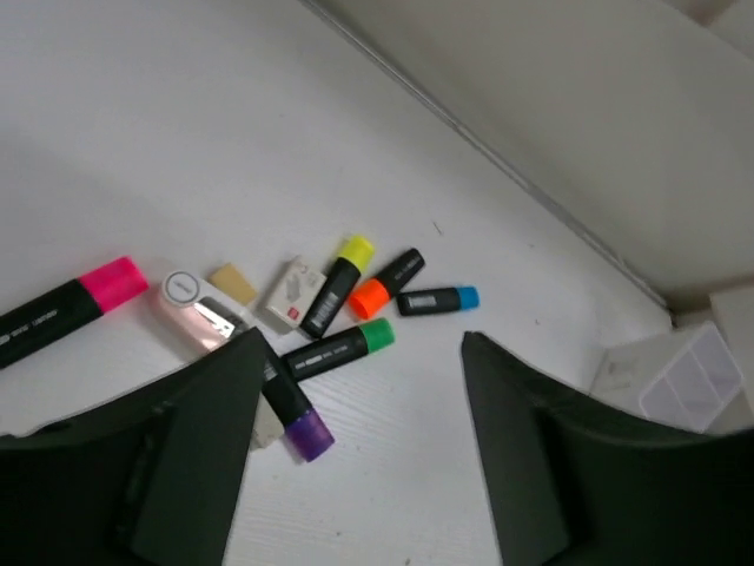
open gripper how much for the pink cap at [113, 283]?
About 3.0 centimeters across.

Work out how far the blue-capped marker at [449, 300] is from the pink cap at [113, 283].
Around 29.8 centimeters, point to point.

